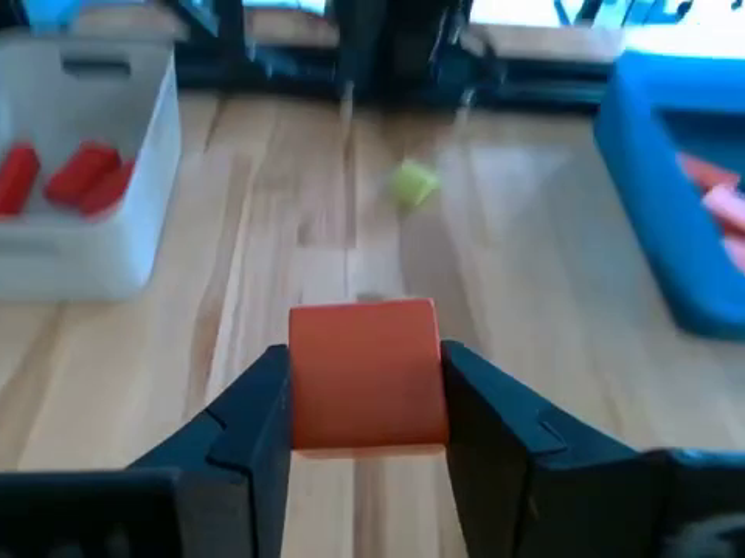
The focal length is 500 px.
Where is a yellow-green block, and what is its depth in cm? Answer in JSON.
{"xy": [415, 183], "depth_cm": 39.6}
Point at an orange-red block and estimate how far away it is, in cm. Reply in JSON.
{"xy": [370, 403], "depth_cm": 10.0}
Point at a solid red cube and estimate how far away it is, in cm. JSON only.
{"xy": [93, 161], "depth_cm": 39.3}
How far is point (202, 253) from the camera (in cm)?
36.4
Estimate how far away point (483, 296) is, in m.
0.348
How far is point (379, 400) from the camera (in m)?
0.100
